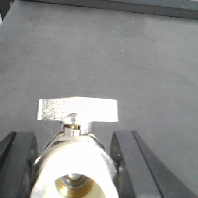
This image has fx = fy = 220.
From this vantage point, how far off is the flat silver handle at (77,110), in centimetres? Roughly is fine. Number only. 12
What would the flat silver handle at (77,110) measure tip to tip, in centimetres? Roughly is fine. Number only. 5
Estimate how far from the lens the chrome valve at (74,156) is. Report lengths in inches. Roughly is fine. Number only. 4
